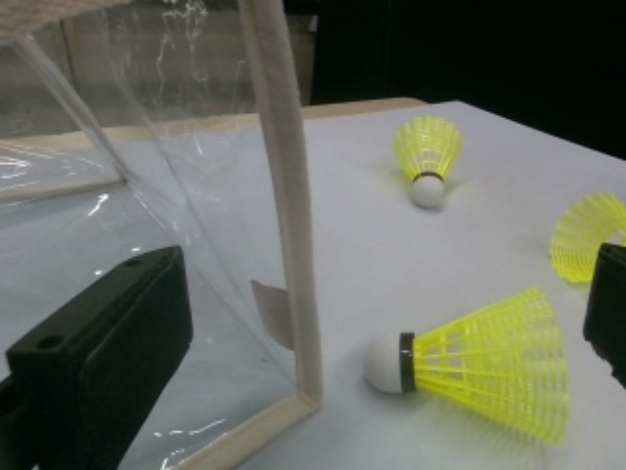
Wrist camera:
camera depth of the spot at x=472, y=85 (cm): 87.8
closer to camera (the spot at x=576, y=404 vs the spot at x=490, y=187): spot at x=576, y=404
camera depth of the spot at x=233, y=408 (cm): 18.0
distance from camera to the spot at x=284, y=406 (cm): 17.2
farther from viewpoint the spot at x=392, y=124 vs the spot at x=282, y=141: spot at x=392, y=124
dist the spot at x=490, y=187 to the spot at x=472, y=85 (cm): 57.0
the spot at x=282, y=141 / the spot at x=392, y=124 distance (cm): 45.4
